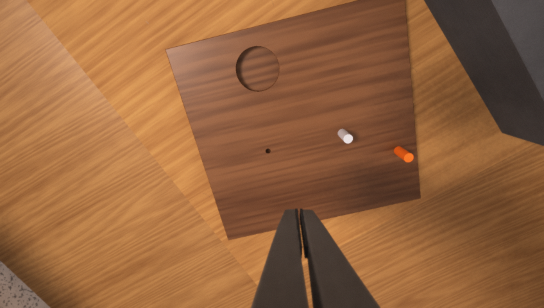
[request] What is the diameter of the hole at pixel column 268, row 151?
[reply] 4 millimeters
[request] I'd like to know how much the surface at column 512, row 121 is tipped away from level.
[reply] 90°
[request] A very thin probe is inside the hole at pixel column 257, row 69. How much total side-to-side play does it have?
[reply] 33 millimeters
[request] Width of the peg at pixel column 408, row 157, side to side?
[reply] 7 millimeters
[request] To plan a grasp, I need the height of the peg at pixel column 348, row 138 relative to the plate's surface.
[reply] 18 millimeters
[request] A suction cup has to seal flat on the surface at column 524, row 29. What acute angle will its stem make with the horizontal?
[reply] 90°
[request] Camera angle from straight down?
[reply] 18°
